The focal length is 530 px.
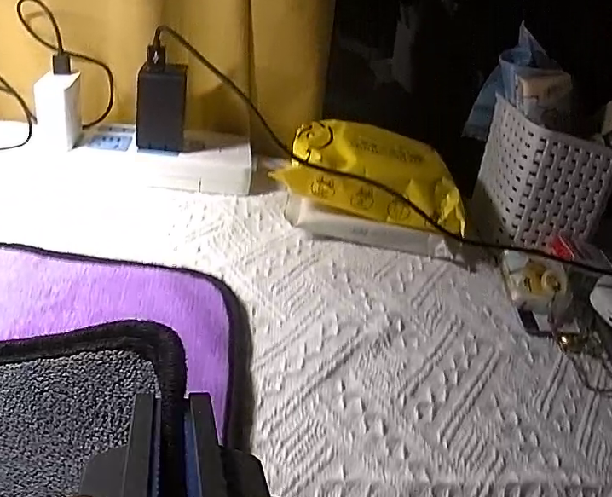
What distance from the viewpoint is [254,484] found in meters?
0.087

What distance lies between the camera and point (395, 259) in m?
0.390

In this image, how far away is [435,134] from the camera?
48.9cm

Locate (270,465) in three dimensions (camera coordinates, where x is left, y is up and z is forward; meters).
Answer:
(0.012, -0.097, 0.221)

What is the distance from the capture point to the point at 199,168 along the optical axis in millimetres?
411

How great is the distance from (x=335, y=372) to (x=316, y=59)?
0.897ft

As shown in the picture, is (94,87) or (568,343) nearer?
(568,343)

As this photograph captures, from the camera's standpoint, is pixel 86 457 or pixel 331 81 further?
pixel 331 81

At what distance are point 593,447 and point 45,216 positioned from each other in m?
0.398

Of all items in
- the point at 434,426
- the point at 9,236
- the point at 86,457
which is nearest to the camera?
the point at 86,457

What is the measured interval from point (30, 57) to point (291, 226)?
0.286 metres

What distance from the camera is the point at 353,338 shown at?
0.304m

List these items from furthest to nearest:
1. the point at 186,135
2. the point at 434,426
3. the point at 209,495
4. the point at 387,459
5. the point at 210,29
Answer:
1. the point at 186,135
2. the point at 210,29
3. the point at 434,426
4. the point at 387,459
5. the point at 209,495

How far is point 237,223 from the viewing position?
1.273 ft

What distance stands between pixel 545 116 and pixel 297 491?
12.84 inches

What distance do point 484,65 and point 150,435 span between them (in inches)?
18.13

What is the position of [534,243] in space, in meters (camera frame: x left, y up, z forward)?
(-0.193, 0.006, 0.411)

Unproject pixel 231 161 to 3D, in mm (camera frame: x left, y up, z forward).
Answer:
(59, 71, 420)

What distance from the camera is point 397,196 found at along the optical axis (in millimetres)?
351

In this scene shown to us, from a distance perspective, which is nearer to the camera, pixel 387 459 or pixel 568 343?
pixel 387 459

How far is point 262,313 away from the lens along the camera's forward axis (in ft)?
1.019

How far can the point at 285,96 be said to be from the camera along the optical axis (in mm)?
454

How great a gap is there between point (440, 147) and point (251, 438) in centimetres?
35.7
